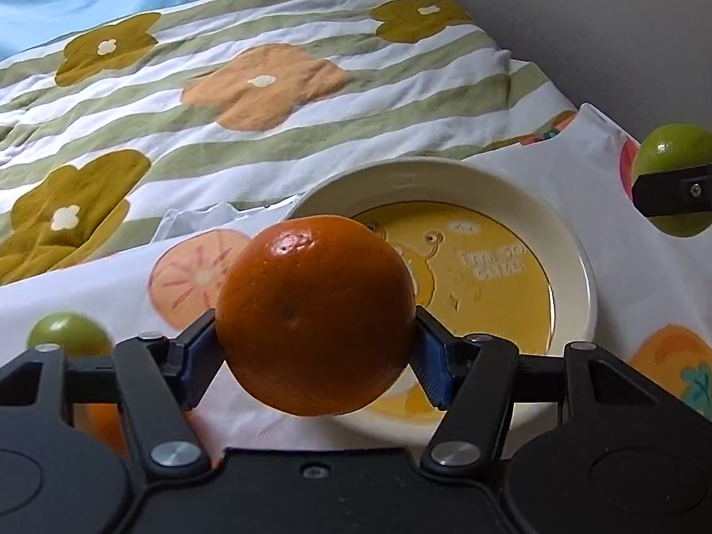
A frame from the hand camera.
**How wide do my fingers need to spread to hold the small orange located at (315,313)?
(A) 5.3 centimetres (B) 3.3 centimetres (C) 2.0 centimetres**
A

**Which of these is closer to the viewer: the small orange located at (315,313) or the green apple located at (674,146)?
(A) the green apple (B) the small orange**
B

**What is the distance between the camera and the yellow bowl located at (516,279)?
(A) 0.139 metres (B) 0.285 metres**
B

